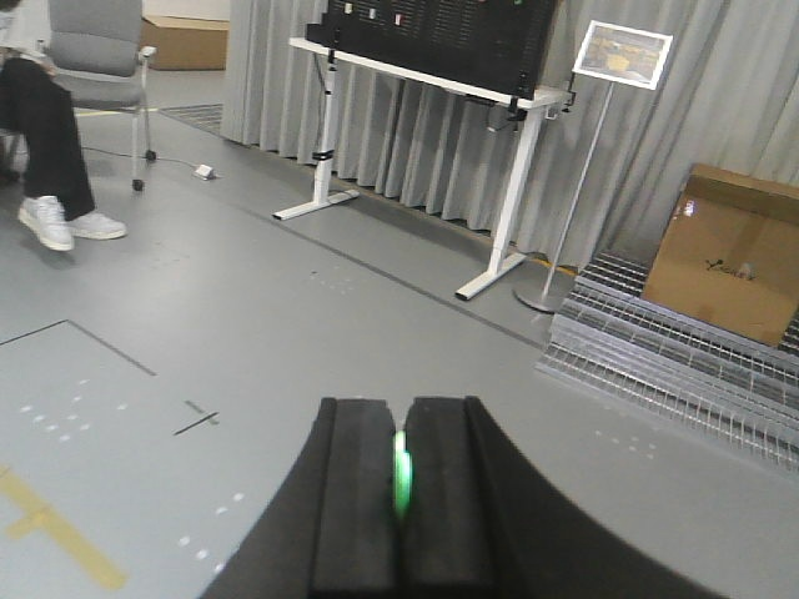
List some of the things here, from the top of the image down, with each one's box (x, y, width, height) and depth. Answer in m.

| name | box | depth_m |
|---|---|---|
| gray office chair | [46, 0, 110, 191] | 3.054 |
| gray curtain | [223, 0, 576, 266] | 2.568 |
| white sign stand | [514, 21, 159, 292] | 2.225 |
| white standing desk | [273, 37, 296, 263] | 2.766 |
| cardboard box | [643, 165, 156, 182] | 2.174 |
| white power strip | [194, 165, 23, 16] | 3.369 |
| white sneaker | [17, 196, 57, 55] | 2.233 |
| white sneaker | [66, 211, 60, 29] | 2.472 |
| metal grate | [539, 255, 260, 215] | 2.061 |
| metal grate | [779, 312, 20, 44] | 2.250 |

